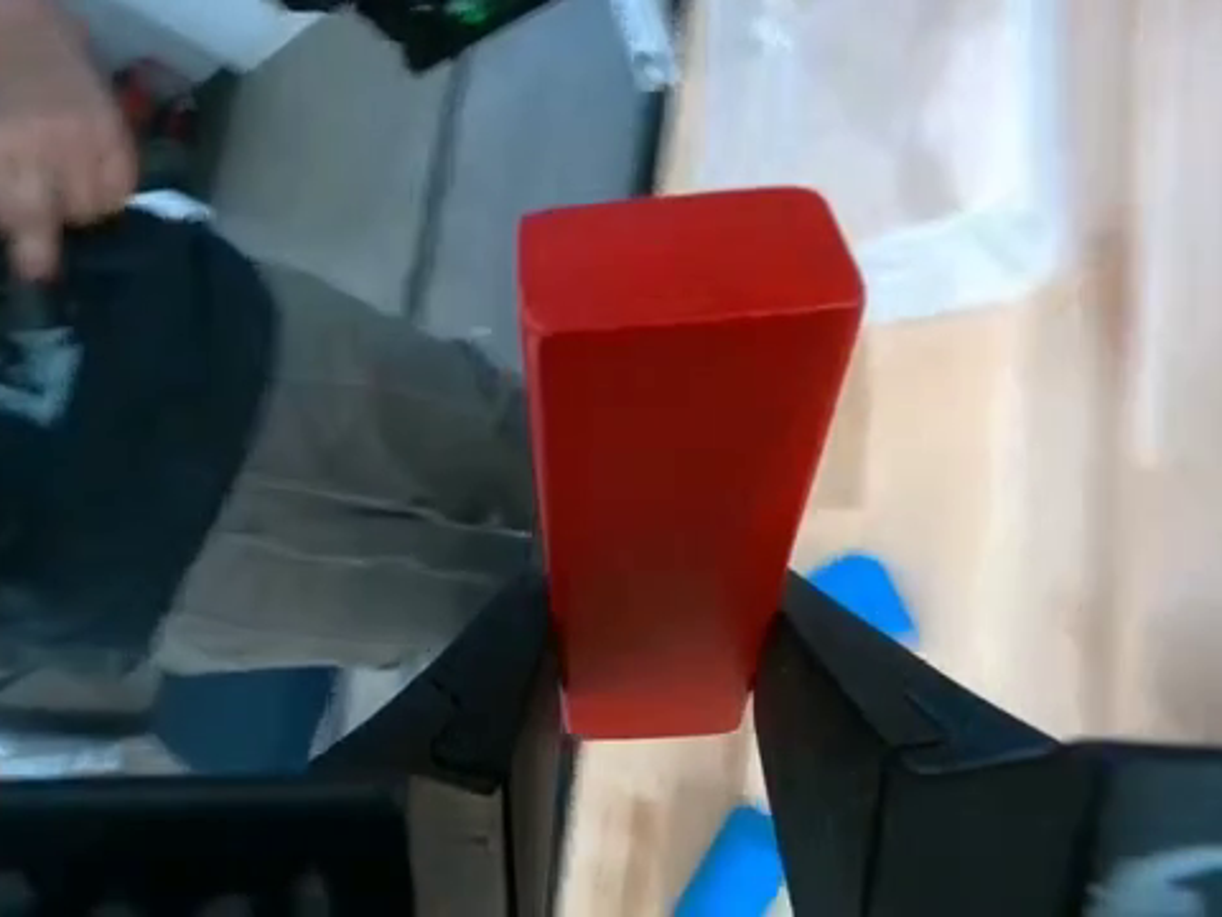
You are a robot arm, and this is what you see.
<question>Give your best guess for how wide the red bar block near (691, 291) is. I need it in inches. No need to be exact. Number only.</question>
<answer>1</answer>
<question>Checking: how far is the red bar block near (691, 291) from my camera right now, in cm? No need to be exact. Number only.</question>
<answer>6</answer>
